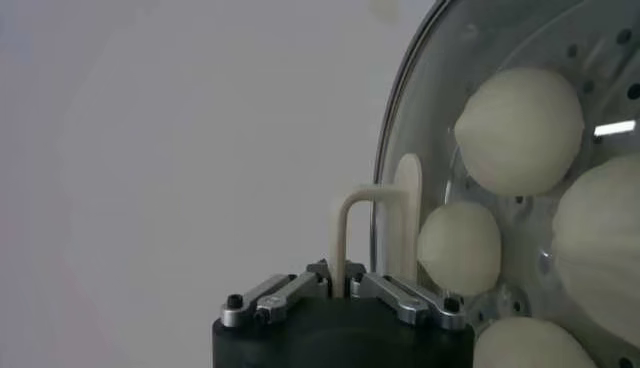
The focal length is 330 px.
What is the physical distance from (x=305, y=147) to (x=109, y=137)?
293 millimetres

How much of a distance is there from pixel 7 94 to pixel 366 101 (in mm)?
530

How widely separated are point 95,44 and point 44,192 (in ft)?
0.759

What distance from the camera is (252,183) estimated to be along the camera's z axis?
1.659 ft

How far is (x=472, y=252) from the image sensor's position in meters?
0.256

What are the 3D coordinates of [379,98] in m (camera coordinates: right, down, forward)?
(0.093, -0.139, 0.527)

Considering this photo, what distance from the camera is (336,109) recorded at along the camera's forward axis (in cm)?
52.1

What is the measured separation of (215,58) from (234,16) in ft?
0.240

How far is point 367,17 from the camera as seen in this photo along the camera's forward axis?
528 millimetres

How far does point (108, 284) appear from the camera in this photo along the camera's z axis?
48.1 centimetres

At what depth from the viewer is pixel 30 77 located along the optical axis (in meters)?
0.477

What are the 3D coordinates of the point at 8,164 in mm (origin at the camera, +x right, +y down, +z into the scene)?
(-453, -30, 471)

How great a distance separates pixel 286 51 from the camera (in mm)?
517

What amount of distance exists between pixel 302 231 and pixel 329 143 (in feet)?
0.470

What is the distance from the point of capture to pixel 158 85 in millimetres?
498

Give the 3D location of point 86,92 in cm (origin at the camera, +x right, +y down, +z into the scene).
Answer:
(-35.1, -13.8, 48.5)

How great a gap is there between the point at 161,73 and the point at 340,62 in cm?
27.7

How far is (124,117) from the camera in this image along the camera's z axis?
49.1cm
